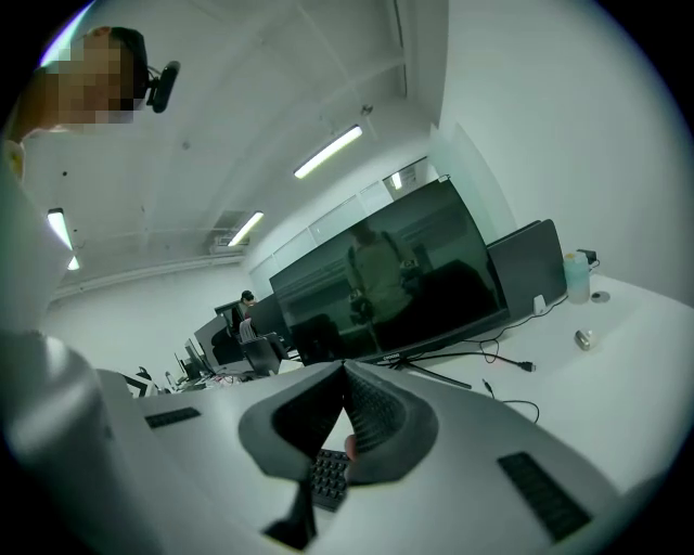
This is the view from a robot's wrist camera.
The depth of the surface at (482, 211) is 160 cm.
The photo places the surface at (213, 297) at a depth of 320 cm.
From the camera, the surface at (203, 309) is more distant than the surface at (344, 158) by 51 cm.
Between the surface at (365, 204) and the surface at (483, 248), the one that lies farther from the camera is the surface at (365, 204).
